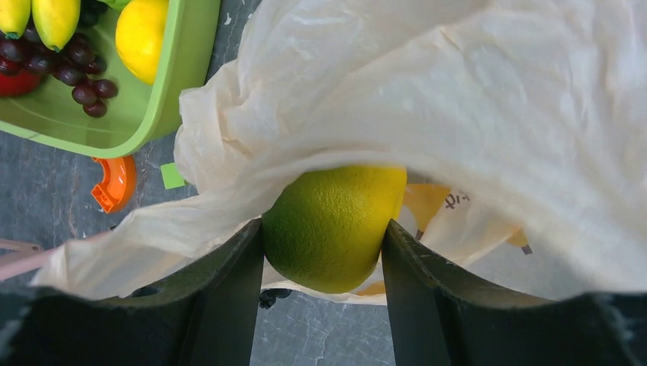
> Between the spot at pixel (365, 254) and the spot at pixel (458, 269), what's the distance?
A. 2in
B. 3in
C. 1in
A
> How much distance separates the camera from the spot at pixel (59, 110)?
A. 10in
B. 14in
B
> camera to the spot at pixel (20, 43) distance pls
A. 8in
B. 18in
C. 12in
C
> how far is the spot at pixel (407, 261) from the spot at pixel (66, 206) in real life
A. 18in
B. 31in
A
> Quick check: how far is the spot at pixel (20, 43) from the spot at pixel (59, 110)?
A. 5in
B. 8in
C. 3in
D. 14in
C
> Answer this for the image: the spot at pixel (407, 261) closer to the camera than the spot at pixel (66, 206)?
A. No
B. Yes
B
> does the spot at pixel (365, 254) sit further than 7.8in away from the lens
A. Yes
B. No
B
